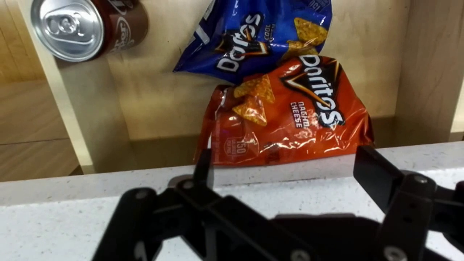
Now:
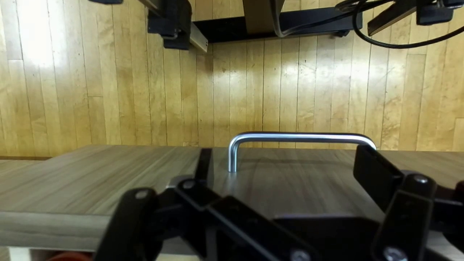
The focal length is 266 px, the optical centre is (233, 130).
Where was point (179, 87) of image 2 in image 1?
out of view
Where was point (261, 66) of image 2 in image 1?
out of view
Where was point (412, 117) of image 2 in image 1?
out of view
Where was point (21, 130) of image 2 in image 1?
[0, 55]
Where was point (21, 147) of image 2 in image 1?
[6, 73]
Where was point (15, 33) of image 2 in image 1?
out of view
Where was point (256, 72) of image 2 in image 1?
out of view
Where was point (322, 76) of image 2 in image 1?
out of view
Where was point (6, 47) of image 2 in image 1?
out of view
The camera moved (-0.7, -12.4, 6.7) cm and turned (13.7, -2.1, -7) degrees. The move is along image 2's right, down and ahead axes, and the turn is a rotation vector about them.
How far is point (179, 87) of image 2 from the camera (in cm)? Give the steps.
Same point in image 1: out of view, so can't triangulate
Estimated depth ≈ 88.0 cm
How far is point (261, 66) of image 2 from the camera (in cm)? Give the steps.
Same point in image 1: out of view, so can't triangulate
Estimated depth ≈ 85.6 cm
